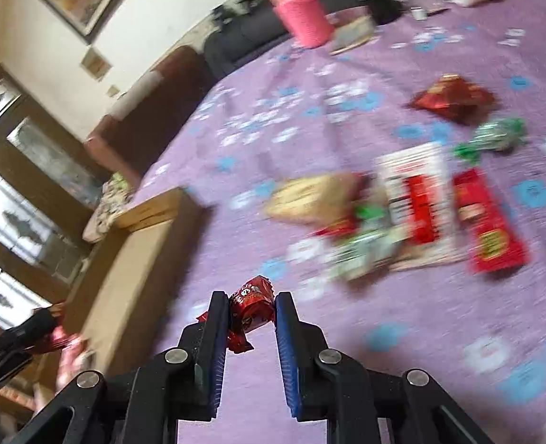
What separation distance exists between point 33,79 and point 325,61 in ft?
11.542

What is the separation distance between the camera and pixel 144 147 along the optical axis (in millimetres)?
1406

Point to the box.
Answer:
[152, 238]

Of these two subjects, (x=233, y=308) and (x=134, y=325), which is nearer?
(x=233, y=308)

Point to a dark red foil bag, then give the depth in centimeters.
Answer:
[454,98], 17.9 centimeters

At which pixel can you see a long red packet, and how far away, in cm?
(485,223), 12.4 cm

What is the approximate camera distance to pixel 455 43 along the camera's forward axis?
0.247 meters

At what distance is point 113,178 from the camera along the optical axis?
2.619m

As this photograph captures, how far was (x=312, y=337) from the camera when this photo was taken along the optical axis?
88 mm

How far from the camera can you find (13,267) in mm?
2067

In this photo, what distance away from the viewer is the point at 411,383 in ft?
0.208

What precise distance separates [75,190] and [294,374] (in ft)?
11.622

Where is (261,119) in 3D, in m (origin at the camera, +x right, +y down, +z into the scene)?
(-0.015, -0.150, 0.408)

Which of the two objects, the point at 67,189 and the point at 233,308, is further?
the point at 67,189

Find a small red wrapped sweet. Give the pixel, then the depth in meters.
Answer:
[250, 309], 0.111 meters

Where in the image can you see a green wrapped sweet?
(494, 136)

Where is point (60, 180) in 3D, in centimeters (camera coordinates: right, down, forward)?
(-238.3, -47.6, 262.4)

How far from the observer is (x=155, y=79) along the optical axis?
146.8 centimetres

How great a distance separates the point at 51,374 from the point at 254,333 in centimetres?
34.8

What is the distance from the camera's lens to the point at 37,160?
7.859ft

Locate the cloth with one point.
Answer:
(394, 371)

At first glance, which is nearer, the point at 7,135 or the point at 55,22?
the point at 55,22

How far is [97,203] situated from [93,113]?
3.503ft
